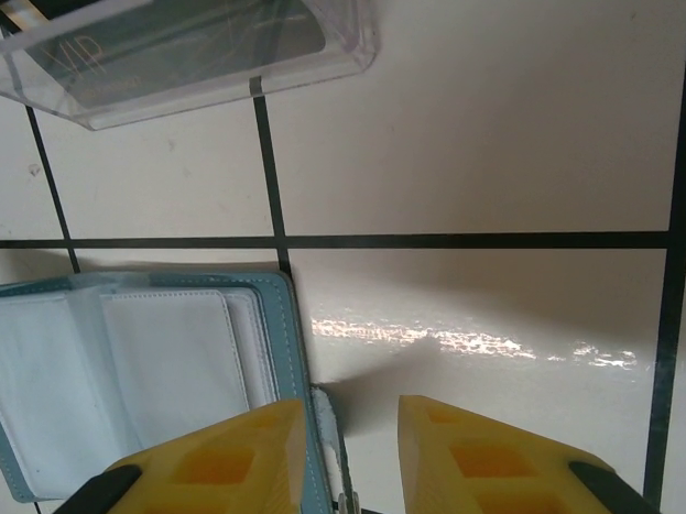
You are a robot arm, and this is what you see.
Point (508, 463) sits 6.9cm from the camera.
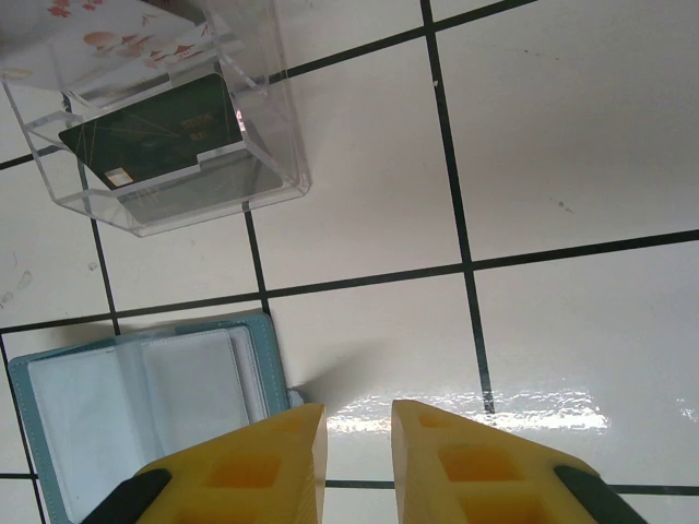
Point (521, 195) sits 17.4cm from the camera.
